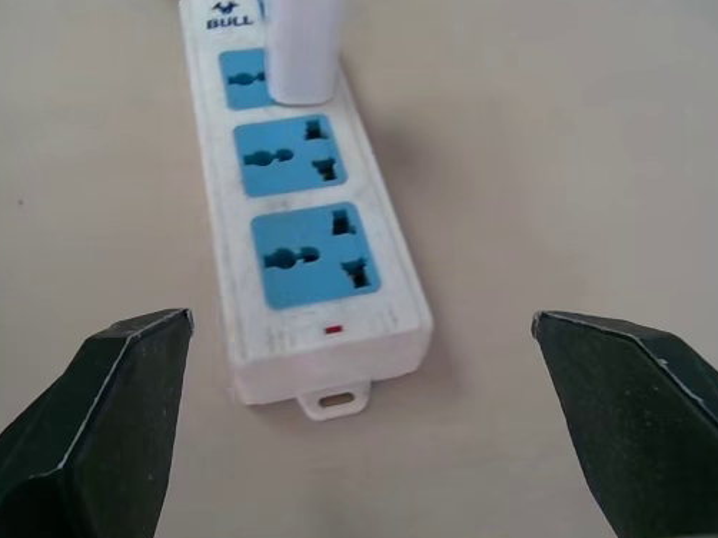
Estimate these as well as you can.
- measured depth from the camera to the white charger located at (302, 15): 18.0 cm
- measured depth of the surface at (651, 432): 7.4 cm
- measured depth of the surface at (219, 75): 21.3 cm
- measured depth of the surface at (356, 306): 16.4 cm
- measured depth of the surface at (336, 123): 20.5 cm
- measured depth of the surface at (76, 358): 6.9 cm
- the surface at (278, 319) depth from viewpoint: 15.8 cm
